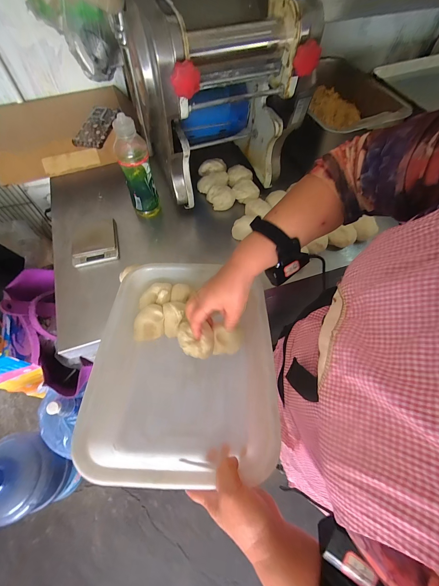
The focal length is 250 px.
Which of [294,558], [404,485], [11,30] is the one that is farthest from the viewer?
[11,30]

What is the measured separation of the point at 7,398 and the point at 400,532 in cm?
153.9

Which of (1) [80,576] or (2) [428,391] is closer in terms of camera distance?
(2) [428,391]

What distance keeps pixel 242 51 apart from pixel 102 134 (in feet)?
1.339

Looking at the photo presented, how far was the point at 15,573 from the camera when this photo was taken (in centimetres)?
92.8

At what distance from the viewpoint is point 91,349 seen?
0.526 metres

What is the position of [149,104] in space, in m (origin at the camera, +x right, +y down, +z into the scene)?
(-0.131, -0.348, 0.458)

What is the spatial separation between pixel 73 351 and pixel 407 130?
0.617 metres

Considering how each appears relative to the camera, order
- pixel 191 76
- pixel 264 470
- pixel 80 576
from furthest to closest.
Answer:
pixel 80 576, pixel 191 76, pixel 264 470

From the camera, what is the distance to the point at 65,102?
76.6 cm

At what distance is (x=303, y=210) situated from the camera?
1.111 feet

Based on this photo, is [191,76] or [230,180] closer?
[191,76]

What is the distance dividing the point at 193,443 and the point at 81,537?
1.102 meters

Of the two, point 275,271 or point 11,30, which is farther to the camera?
point 11,30

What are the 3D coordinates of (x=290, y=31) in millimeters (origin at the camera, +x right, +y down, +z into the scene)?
(120, -448, 431)

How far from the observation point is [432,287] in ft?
0.640

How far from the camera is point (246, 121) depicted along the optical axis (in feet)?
2.078

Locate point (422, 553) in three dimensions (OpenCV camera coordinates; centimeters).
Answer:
(12.1, 15.6, 15.8)

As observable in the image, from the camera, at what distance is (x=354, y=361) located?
221 millimetres

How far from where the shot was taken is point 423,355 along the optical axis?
187mm

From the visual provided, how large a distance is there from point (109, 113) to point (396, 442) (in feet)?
2.913

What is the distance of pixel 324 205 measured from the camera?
1.101 feet

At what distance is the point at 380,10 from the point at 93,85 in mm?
843
